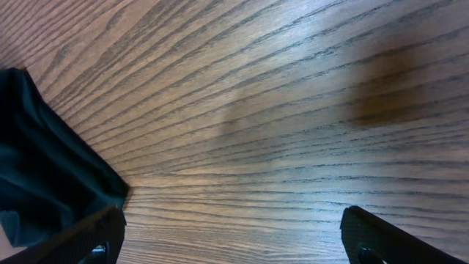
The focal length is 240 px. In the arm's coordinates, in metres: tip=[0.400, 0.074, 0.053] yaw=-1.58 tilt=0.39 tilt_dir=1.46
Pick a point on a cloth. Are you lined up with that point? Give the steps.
Cloth: pixel (61, 184)
Going straight down, the gripper lands at: (270, 152)
Offset right in the picture ≈ -0.203 m
Offset up in the picture ≈ -0.071 m
Picture right, in the arm's axes = (cos(yaw), sin(yaw)) = (cos(-1.58), sin(-1.58)) = (-0.009, -1.000)
Picture up, in the arm's axes = (-sin(yaw), cos(yaw)) = (1.000, -0.009)
Move = offset right × picture right + offset up × picture up = -0.203 × (-0.009, -1.000) + (-0.071) × (1.000, -0.009) = (-0.069, 0.204) m
Target = tip + move = (0.400, 0.074) + (-0.069, 0.204) = (0.331, 0.278) m
Distance to move = √((-0.069)² + 0.204²) = 0.215 m
Lined up (within 0.02 m)? 0.215 ≥ 0.02, so no
